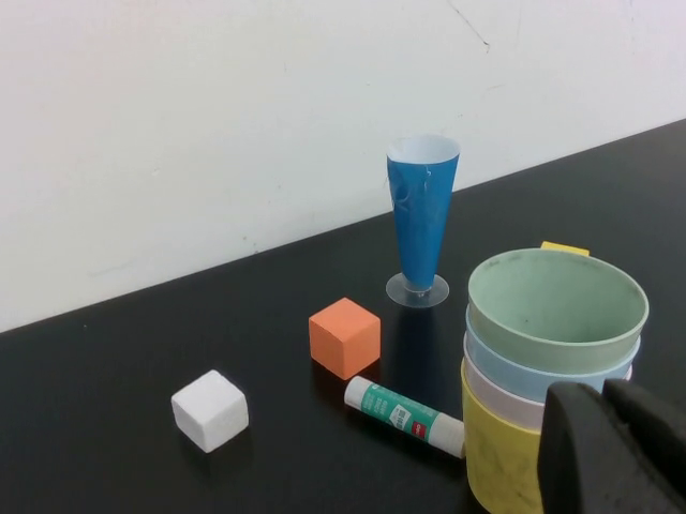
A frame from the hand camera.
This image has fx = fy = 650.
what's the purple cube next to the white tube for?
the cube next to the white tube is orange, not purple.
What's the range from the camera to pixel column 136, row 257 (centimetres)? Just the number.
56.6
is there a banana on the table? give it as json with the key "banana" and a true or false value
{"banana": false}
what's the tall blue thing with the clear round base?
a blue drinking glass
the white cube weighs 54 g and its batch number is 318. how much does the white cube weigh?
the white cube weighs 54 g.
